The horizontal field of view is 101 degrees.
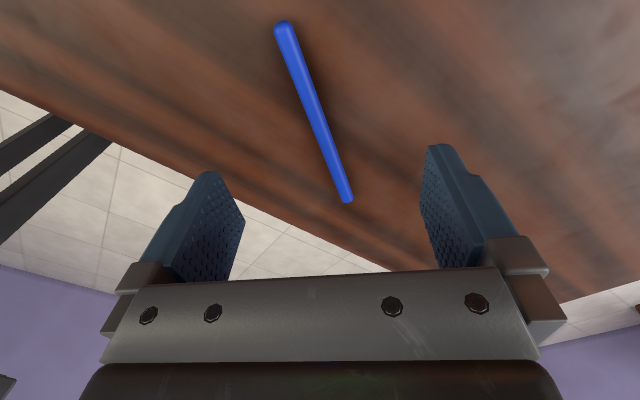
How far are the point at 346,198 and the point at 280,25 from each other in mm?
121

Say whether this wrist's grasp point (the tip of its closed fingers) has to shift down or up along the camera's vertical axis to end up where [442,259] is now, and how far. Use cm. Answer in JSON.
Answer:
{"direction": "down", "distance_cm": 2.9}

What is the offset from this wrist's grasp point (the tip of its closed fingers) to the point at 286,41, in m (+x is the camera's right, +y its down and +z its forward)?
(-0.018, -0.074, 0.001)

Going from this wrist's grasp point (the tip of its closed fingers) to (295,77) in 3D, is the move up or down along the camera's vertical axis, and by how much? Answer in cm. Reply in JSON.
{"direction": "up", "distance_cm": 6.1}

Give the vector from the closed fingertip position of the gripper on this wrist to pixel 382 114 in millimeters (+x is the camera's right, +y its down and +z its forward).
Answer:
(38, -48, 35)

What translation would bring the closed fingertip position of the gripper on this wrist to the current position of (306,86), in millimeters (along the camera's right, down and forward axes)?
(-9, -58, 16)

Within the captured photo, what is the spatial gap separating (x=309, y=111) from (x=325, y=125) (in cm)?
1.4

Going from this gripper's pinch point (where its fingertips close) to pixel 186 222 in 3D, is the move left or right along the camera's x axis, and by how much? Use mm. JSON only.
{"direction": "left", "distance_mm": 53}

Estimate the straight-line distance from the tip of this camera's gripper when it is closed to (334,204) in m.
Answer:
0.09

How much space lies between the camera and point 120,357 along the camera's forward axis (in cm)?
6.1

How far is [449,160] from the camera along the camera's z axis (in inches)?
3.97

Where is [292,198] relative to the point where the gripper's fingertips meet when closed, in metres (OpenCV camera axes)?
(-0.025, 0.004, 0.090)

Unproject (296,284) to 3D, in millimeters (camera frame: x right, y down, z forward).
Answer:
(-6, 21, 67)

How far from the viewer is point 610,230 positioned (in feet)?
0.77

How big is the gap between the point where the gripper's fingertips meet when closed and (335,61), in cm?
7.3

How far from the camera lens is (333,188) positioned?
21.2 cm

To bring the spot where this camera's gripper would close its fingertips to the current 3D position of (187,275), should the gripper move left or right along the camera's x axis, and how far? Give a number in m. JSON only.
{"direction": "left", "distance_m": 0.050}

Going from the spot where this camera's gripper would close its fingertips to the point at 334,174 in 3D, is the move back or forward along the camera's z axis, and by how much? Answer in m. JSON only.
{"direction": "forward", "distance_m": 0.059}

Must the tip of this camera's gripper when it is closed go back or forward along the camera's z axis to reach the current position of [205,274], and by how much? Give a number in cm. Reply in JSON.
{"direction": "back", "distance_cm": 2.4}
